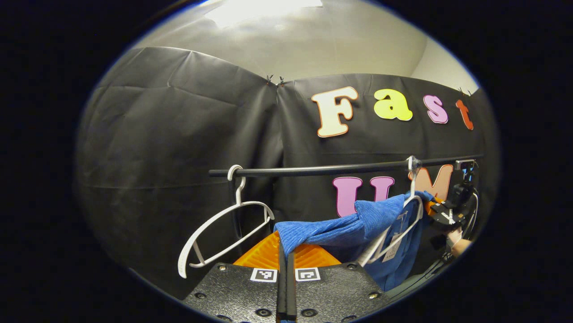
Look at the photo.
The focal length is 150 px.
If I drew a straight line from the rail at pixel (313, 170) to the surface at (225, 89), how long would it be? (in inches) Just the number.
24.4
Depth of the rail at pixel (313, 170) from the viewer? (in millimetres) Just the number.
244
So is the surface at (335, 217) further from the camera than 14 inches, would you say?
yes
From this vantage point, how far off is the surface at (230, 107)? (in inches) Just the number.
22.6
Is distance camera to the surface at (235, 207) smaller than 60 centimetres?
yes
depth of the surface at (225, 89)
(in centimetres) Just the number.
55.3
